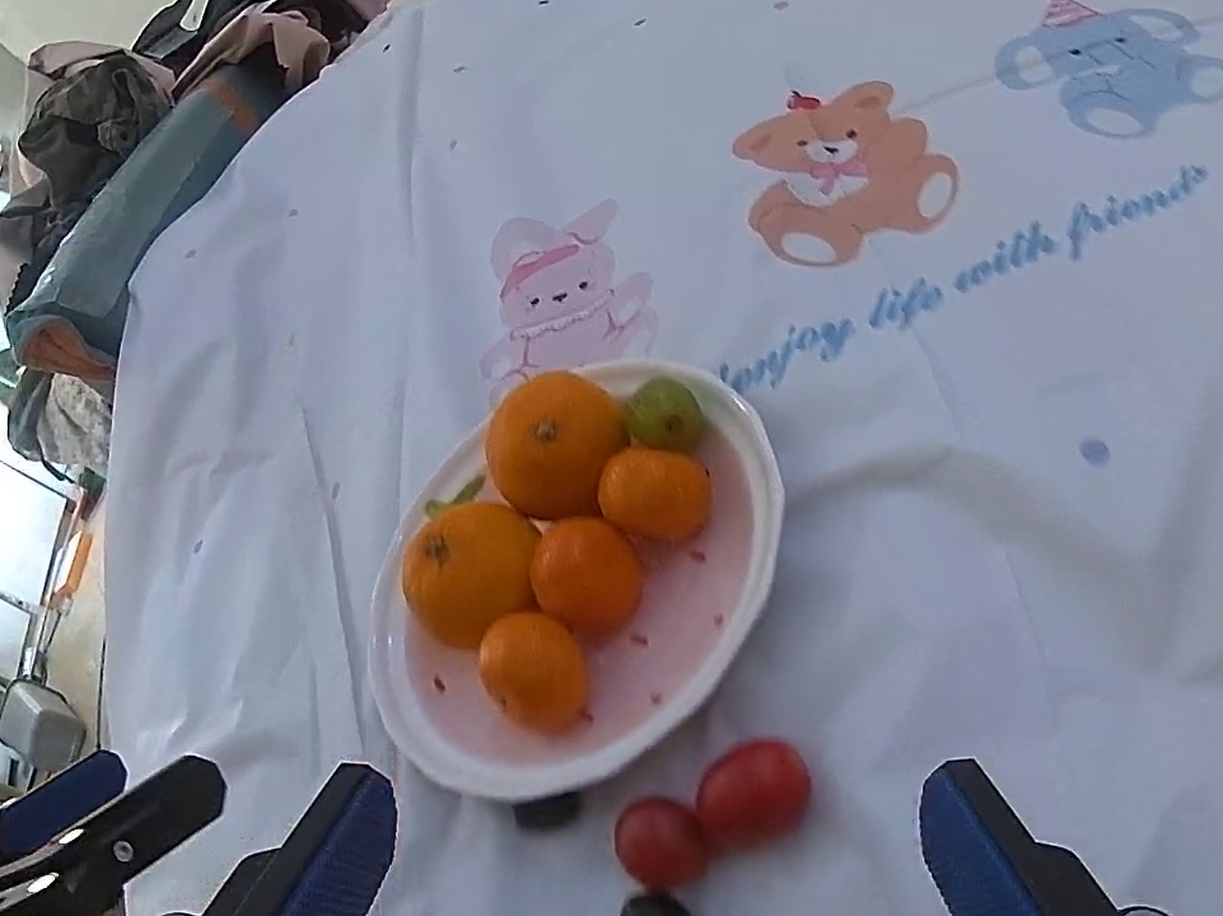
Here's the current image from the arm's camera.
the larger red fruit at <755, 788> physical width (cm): 3.8
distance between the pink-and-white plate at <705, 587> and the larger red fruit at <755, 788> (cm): 9.0
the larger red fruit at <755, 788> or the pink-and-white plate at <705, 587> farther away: pink-and-white plate
